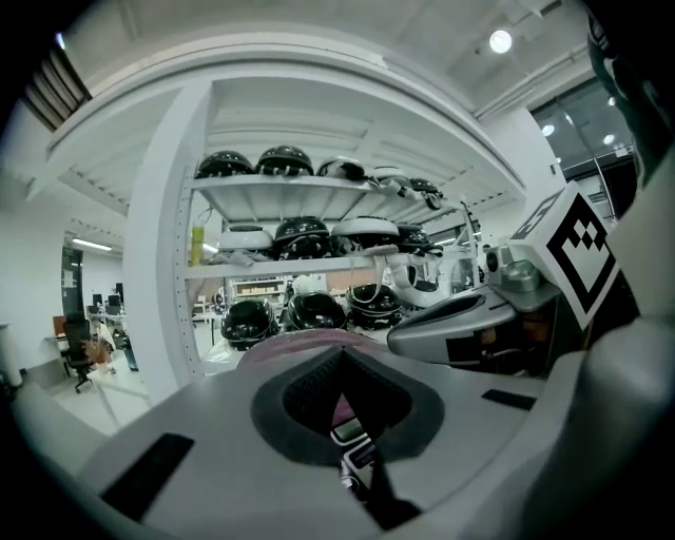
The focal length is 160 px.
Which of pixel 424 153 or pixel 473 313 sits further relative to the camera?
pixel 424 153

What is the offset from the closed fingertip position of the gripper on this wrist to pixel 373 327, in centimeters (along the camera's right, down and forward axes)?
(19.1, 29.5, 76.6)

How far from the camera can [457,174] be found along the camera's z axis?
2155 mm

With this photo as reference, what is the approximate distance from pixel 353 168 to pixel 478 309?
0.851 meters

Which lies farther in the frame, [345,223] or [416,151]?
[416,151]

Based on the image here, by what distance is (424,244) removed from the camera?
2.929 feet

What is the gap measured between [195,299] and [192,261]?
18.9cm

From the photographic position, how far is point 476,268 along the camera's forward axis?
1.114 m

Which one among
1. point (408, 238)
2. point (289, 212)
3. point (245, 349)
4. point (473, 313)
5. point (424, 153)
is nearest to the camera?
point (473, 313)

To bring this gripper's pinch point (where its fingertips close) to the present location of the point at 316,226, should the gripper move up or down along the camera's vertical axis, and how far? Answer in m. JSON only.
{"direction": "up", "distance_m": 0.254}

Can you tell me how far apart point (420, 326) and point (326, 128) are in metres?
1.965

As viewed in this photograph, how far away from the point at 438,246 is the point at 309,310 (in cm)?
85.5

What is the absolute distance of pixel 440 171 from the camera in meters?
2.120

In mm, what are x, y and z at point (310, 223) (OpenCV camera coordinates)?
(-141, -216, 756)

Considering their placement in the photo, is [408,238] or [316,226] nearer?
[316,226]

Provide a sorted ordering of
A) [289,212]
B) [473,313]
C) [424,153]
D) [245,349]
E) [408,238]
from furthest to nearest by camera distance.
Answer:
1. [424,153]
2. [289,212]
3. [408,238]
4. [245,349]
5. [473,313]

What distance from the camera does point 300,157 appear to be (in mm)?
680

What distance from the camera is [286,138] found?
1414 mm

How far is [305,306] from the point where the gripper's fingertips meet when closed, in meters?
0.759

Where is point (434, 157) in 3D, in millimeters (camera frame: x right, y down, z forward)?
(1343, -1562, 1810)

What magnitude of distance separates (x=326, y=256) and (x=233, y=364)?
0.656m

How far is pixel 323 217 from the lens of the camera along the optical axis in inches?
49.66

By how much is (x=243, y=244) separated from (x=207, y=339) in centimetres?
375.5

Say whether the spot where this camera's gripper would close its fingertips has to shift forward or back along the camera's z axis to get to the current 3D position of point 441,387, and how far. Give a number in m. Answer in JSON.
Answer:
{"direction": "back", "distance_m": 0.061}

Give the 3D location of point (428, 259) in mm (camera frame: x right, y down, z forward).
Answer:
(546, -45, 902)

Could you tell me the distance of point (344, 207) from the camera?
1.130 metres

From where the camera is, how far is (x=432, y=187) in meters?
1.025
